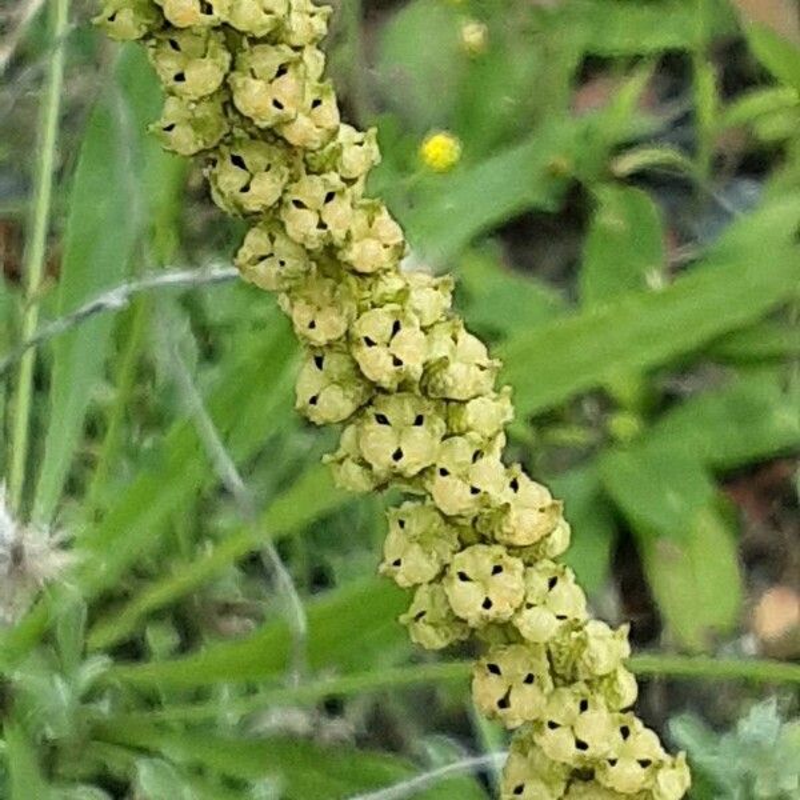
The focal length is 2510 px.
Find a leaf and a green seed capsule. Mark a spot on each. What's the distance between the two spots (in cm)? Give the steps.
Leaf: at (90, 275), depth ≈ 24.4 cm
Green seed capsule: at (512, 684), depth ≈ 16.8 cm
Difference in the image plane ≈ 4.9 cm
Depth difference = 24.4 − 16.8 = 7.6 cm
Straight-line distance = √(difference in the image plane² + depth difference²) = √(4.9² + 7.6²) = 9.0 cm
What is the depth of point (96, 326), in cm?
24.4
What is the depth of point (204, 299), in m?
0.263
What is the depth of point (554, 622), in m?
0.166
